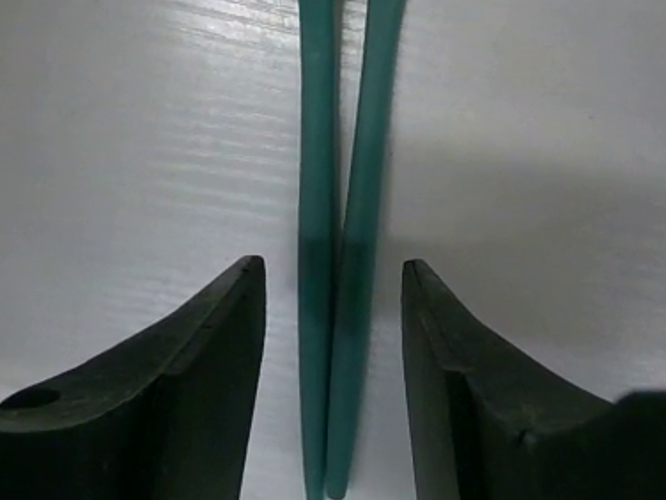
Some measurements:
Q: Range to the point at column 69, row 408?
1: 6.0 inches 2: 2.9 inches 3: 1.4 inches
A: 2
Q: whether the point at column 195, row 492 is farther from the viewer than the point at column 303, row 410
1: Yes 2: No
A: 2
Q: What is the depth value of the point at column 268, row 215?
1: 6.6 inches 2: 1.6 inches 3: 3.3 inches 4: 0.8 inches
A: 1
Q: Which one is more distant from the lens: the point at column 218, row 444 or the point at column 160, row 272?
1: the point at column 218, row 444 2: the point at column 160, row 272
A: 2
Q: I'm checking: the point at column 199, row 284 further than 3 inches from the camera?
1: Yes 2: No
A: 1
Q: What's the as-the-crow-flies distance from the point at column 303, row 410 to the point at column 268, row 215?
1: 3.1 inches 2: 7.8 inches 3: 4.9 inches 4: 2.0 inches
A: 4
